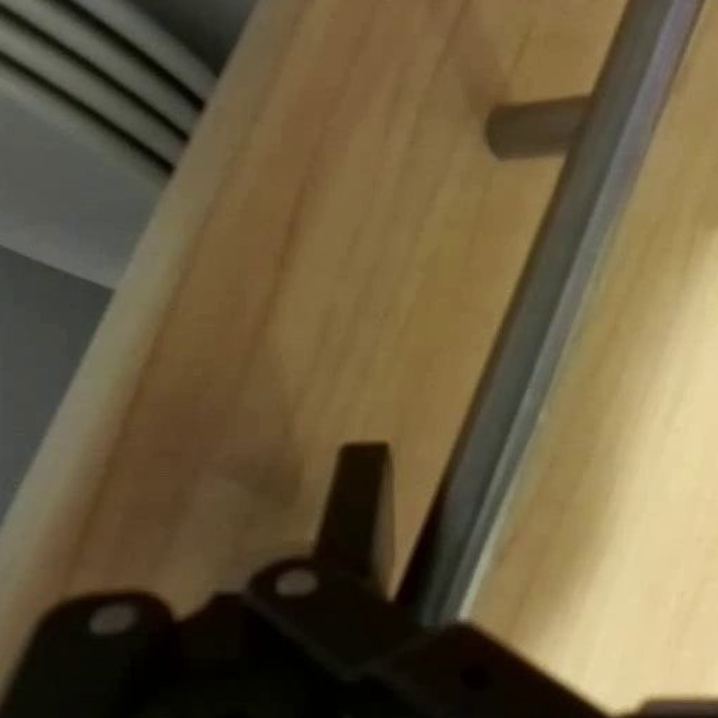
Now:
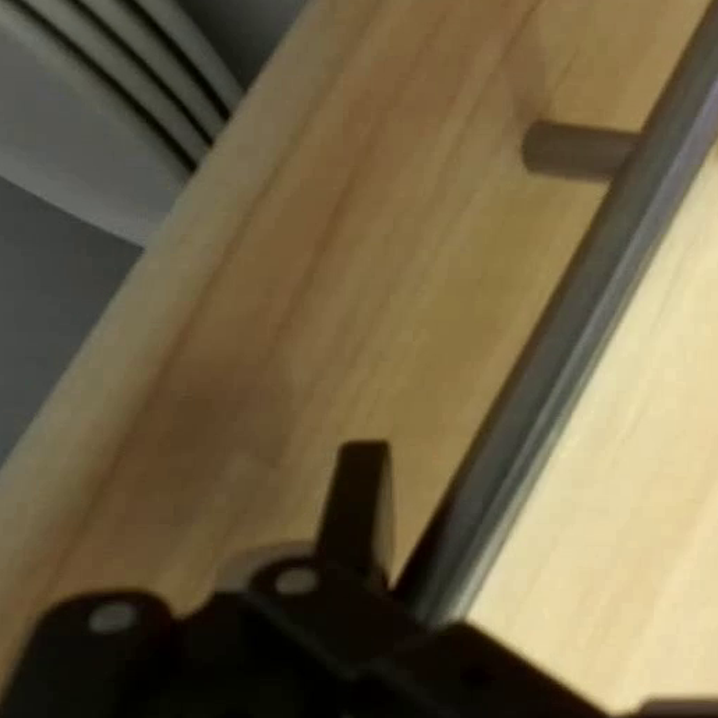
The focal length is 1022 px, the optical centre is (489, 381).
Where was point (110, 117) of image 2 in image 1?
[137, 178]
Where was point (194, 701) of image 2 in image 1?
on the gripper
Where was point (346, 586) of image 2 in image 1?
on the gripper
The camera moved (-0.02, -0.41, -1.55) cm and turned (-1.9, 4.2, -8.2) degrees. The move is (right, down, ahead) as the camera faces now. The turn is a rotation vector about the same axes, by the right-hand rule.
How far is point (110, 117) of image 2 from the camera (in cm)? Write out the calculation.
Same point in image 1: (137, 178)
Lens distortion: small
Corrected for the turn = (137, 178) rotated by (1.9, -4.2, 8.2) degrees = (85, 81)
Parallax in y = 81 - 117 = -36 px
Pixels from centre = 81 - 381 = -300 px
Depth = (focal length × move down - pixels from centre × move ahead) / parallax = (1022 × (-0.41) - (-300) × (-1.55)) / (-36) = (-419.02 - 465) / (-36) = -884.02 / (-36) = 24.6 cm
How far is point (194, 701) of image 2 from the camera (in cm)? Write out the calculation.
Same point in image 1: it moves with the camera, so can't triangulate
Estimated depth ≈ 11.0 cm
